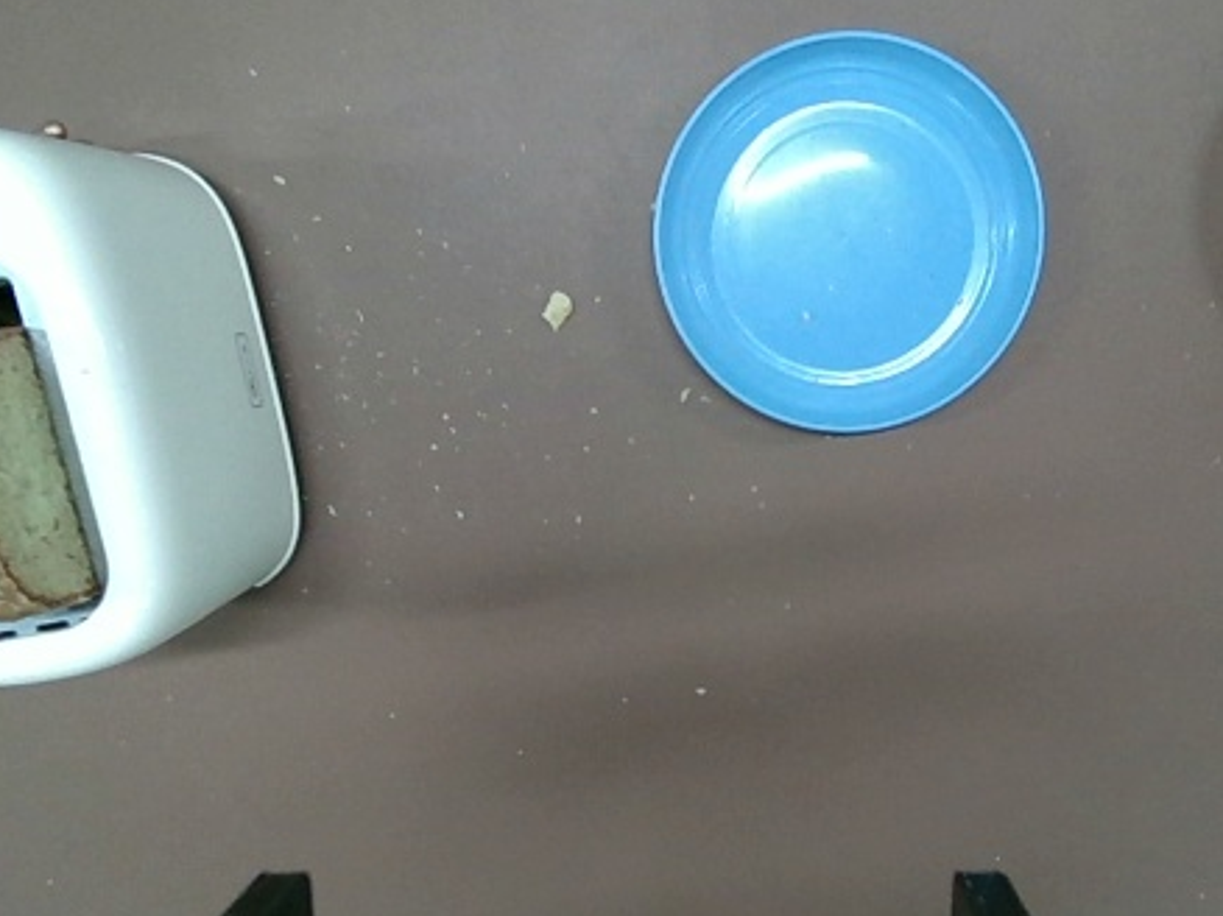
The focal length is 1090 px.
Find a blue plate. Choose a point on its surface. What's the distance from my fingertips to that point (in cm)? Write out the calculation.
Where the fingertips would meet: at (637, 895), depth: about 16.4 cm
Blue plate: at (847, 235), depth: about 56.4 cm
Ahead = object depth - fingertip depth = 56.4 - 16.4 = 40.0 cm
Right of the fingertips: about 8.4 cm
Down from the fingertips: about -19.3 cm
Total distance = sqrt(ahead^2 + right^2 + down^2) = sqrt(40.0^2 + 8.4^2 + (-19.3)^2) = 45.2 cm
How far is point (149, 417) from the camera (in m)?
0.44
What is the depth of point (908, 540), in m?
0.60
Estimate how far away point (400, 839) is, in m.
0.63
